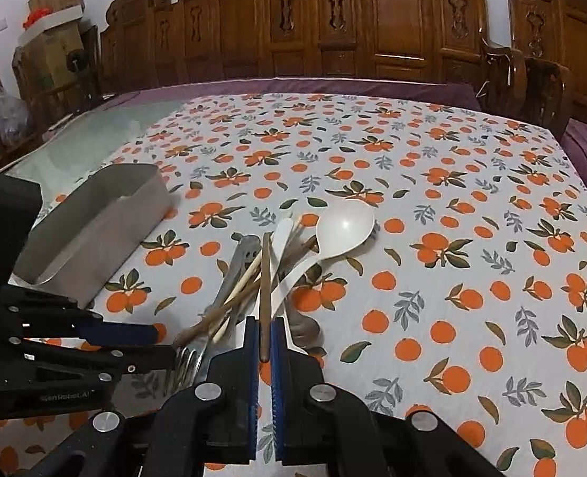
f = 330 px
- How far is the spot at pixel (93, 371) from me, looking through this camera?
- 13.6 centimetres.
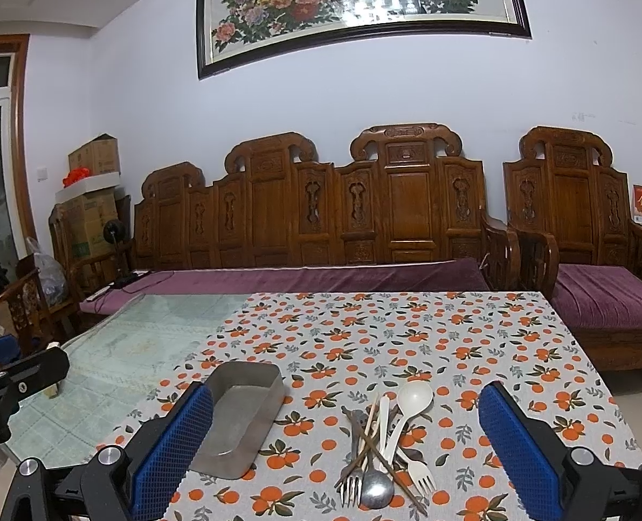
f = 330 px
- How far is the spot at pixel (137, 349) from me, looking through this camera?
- 75.4 centimetres.
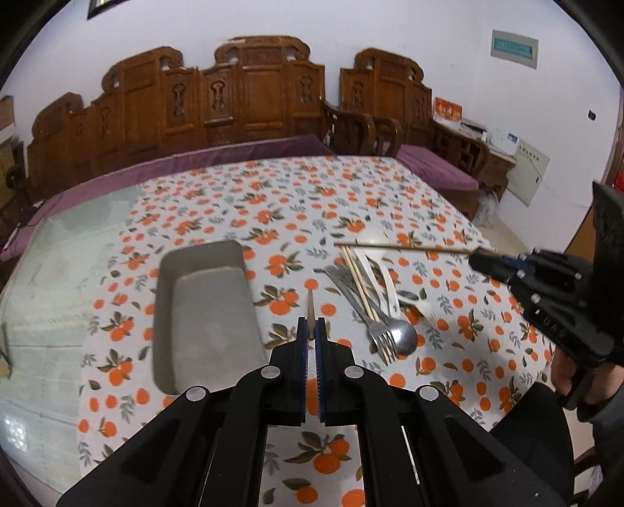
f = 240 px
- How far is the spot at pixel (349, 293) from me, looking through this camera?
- 33.7 centimetres.
